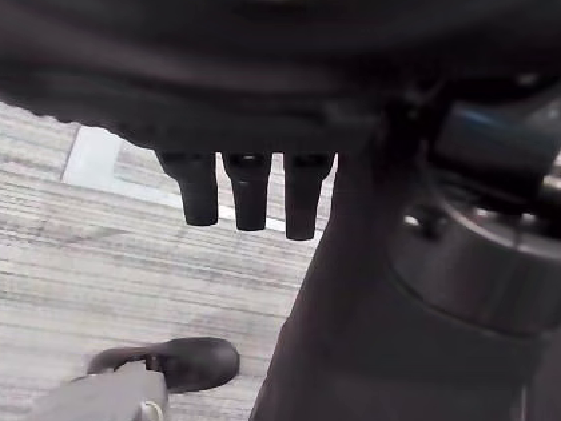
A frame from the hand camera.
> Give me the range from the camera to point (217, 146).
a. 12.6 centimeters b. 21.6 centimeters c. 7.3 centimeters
c
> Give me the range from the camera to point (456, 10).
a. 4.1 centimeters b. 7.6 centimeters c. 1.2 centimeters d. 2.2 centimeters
a
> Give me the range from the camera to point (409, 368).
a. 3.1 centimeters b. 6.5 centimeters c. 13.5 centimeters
b
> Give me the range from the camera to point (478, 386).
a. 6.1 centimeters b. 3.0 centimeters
a
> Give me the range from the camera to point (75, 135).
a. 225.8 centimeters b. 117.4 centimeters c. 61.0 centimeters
c
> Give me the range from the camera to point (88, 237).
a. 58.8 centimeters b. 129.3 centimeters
a
